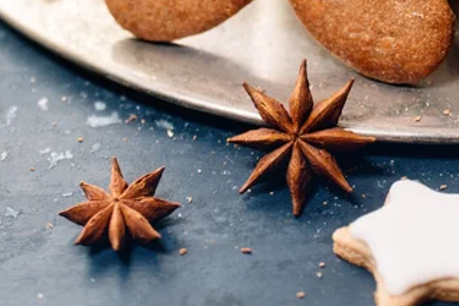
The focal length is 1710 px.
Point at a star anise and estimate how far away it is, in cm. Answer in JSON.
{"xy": [300, 137], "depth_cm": 38.1}
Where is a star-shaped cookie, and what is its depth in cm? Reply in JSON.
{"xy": [425, 248], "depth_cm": 35.7}
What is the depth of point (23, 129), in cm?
39.7
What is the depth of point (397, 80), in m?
0.40
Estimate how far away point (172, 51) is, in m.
0.41
